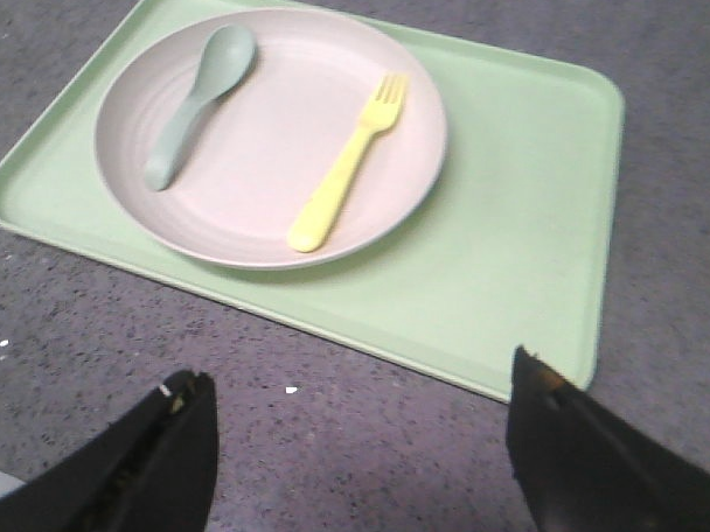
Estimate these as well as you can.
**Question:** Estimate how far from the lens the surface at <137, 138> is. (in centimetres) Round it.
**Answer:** 38 centimetres or so.

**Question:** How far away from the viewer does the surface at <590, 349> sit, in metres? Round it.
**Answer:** Roughly 0.32 metres from the viewpoint.

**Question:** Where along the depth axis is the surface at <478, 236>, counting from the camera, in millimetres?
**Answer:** 362 millimetres.

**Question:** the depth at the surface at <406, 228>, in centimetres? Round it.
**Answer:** Its depth is about 36 centimetres.

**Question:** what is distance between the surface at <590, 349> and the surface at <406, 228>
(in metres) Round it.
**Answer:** Somewhere around 0.13 metres.

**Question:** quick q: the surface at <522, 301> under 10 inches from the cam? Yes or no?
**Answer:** No.

